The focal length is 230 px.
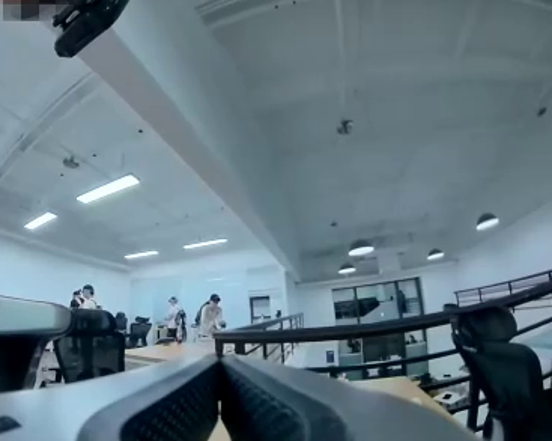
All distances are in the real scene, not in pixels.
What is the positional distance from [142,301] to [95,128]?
15.050 ft

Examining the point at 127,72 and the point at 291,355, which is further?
the point at 291,355

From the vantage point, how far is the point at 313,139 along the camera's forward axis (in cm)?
354.1

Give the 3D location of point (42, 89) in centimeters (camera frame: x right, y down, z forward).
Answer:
(-237.4, -152.1, 146.1)

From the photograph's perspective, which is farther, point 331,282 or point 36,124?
point 331,282

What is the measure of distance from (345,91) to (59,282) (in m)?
6.884

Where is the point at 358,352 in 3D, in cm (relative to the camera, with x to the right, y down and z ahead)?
(294.4, 433.2, 692.1)

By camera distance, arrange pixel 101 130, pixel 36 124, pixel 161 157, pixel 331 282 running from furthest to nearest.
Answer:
1. pixel 331 282
2. pixel 161 157
3. pixel 101 130
4. pixel 36 124

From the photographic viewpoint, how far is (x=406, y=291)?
6.290 meters

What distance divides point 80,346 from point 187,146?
1.419 meters

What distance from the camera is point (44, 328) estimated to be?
102 millimetres

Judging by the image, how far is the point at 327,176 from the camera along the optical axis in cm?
447.8

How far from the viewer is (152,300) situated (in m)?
5.162

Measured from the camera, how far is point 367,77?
2621 mm

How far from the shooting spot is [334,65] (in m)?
2.448

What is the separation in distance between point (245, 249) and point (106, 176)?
391.8 cm

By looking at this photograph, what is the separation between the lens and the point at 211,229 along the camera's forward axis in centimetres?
593.3

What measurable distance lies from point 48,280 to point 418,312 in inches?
389.13

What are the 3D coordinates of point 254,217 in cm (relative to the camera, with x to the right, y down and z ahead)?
(-23.2, -3.5, 253.4)

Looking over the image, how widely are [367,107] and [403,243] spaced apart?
5104 millimetres

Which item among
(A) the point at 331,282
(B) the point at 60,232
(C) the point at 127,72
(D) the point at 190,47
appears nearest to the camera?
(C) the point at 127,72

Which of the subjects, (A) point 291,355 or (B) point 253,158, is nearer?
(B) point 253,158

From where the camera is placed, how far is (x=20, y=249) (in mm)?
3002
